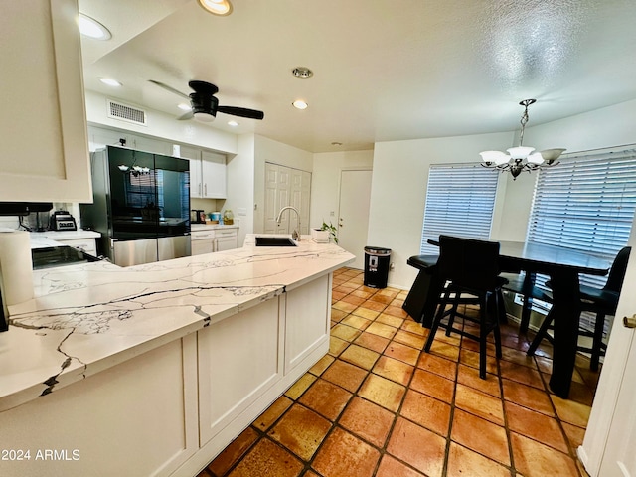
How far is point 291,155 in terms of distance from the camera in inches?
185

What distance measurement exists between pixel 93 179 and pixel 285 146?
2.78 m

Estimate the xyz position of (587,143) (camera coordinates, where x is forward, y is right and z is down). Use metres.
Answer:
(2.44, 2.64, -0.93)

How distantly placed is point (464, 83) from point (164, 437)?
2955mm

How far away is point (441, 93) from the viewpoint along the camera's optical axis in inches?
88.3

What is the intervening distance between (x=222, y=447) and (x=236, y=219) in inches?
136

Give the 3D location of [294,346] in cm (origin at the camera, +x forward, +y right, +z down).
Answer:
(176, -16, 76)

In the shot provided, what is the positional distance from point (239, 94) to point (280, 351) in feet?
7.78

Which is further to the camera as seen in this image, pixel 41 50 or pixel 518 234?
pixel 518 234

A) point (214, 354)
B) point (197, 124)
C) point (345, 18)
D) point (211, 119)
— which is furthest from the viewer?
point (197, 124)

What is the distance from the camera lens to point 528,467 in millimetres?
1288

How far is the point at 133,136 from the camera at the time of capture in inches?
125

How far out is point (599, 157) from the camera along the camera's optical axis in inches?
93.8

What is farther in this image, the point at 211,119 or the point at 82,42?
the point at 211,119

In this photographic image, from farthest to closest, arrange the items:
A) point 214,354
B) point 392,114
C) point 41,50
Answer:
point 392,114
point 214,354
point 41,50

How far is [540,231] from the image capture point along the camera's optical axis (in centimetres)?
290

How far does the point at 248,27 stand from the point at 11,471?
2.13 metres

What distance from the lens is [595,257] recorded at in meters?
2.21

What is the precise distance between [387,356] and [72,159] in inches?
92.0

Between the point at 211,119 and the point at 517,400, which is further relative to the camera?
the point at 211,119

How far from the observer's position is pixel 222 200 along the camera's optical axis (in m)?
4.47

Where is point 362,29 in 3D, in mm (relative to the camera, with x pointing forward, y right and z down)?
(1483, 263, -1244)

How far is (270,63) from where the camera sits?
1.89 meters
